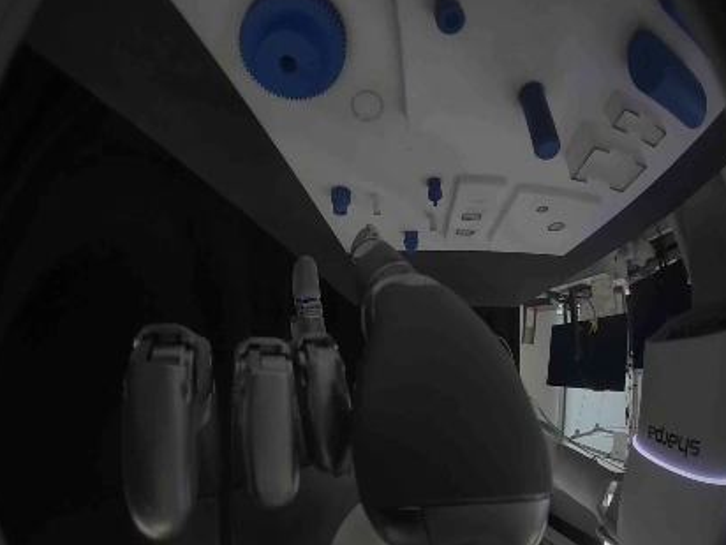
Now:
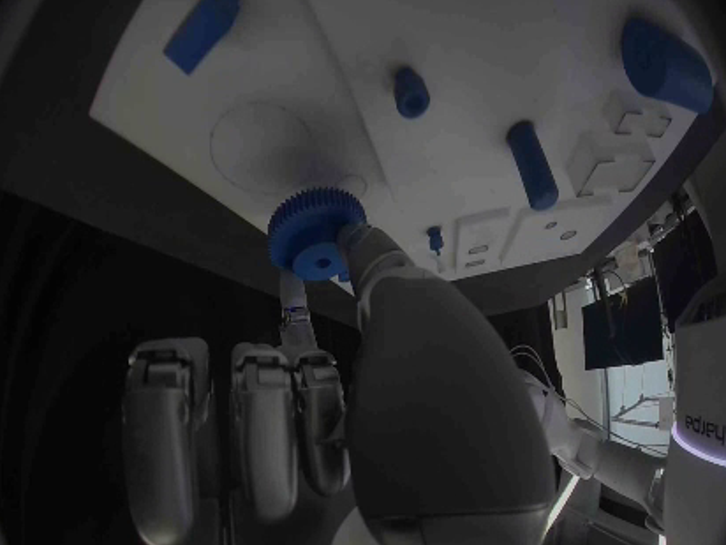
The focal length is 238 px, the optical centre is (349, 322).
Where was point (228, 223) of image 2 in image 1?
[234, 119]
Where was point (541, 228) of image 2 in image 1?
[533, 210]
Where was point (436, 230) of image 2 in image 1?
[436, 181]
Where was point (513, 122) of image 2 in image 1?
[527, 80]
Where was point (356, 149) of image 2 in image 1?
[381, 66]
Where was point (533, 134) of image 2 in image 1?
[542, 96]
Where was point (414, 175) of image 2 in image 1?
[431, 105]
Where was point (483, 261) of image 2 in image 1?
[473, 233]
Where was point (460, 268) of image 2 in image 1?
[451, 235]
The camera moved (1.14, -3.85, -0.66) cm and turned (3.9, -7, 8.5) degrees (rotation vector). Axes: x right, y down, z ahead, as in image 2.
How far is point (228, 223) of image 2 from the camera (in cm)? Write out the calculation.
In image 1: (234, 119)
Lens distortion: too large to triangulate
Depth ≈ 17.3 cm
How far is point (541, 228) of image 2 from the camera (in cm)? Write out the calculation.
In image 1: (533, 210)
Lens distortion: too large to triangulate
Depth ≈ 19.8 cm
